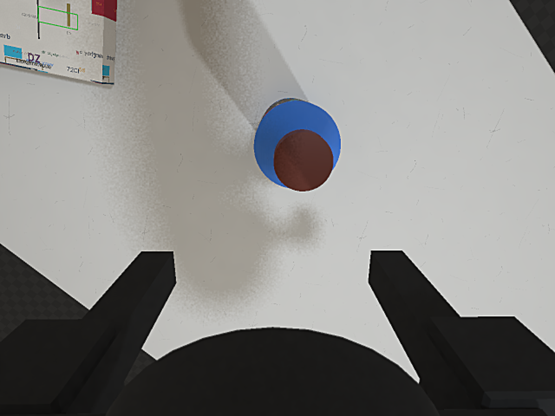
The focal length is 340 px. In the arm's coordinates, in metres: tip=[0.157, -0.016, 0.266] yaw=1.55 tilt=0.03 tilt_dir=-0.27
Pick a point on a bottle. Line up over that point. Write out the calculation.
Bottle: at (300, 147)
Going straight down, the gripper lands at: (274, 168)
Offset right in the picture ≈ 0.013 m
Offset up in the picture ≈ 0.046 m
Picture right, in the arm's axes = (cos(yaw), sin(yaw)) = (cos(1.55), sin(1.55)) = (0.021, 1.000)
Picture up, in the arm's axes = (-sin(yaw), cos(yaw)) = (-1.000, 0.021)
Move = offset right * picture right + offset up * picture up = 0.013 * (0.021, 1.000) + 0.046 * (-1.000, 0.021) = (-0.046, 0.014) m
Goal = tip + move = (0.157, -0.016) + (-0.046, 0.014) = (0.111, -0.002) m
Length of the move = sqrt((-0.046)^2 + 0.014^2) = 0.048 m
Lined up before the move (within 0.02 m)? 0.048 >= 0.02, so no
